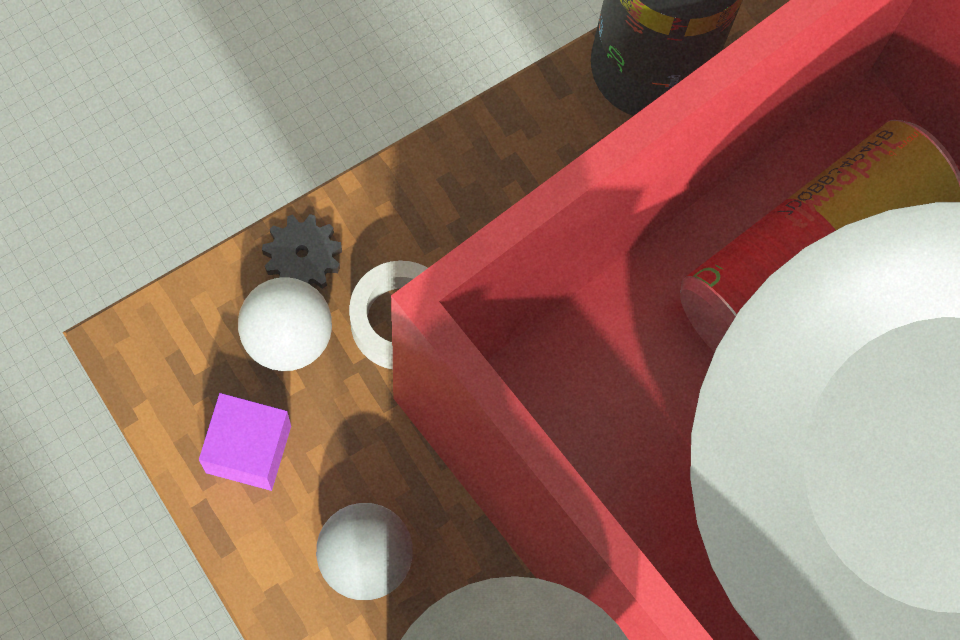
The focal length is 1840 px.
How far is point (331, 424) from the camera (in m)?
0.85
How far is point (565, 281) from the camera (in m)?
0.83
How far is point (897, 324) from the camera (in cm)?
72.2
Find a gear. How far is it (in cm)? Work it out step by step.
Pixel: (307, 242)
Edges: (295, 278), (311, 215)
Apparent size = sqrt((311 - 295)**2 + (278 - 215)**2) = 65 px
True size ~ 3.1 cm
Depth = focal length * true size / apparent size = 1840 * 3.1 / 65 = 87.8 cm
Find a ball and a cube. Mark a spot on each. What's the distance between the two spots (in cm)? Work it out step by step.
Ball: at (284, 324), depth ~ 82.2 cm
Cube: at (245, 441), depth ~ 81.8 cm
Difference across the image ~ 5.5 cm
Depth difference = 82.2 - 81.8 = 0.4 cm
Total distance = sqrt(difference across the image**2 + depth difference**2) = sqrt(5.5**2 + 0.4**2) = 5.5 cm
